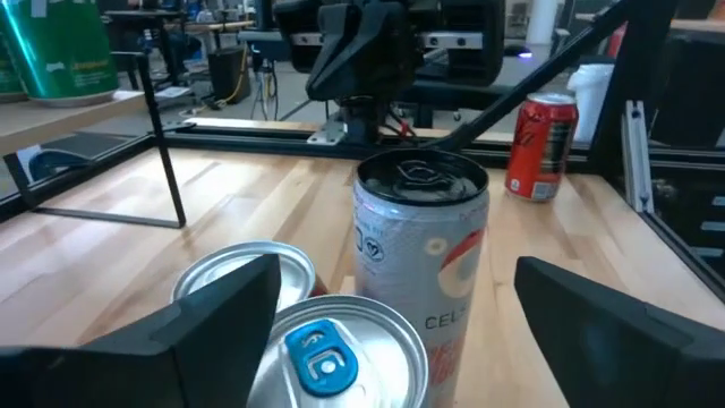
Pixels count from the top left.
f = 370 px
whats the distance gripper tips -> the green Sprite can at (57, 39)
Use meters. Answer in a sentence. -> The straight-line distance between the gripper tips and the green Sprite can at (57, 39) is 0.315 m.
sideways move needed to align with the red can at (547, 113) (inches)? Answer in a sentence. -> To line the gripper up with the red can at (547, 113), it needs to move 7.5 in to the right.
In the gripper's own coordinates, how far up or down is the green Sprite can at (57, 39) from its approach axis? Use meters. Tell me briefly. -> It's 0.080 m up.
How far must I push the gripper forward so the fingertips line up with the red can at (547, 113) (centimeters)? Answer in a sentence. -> To be level with the red can at (547, 113), the gripper must still advance 31.9 cm.
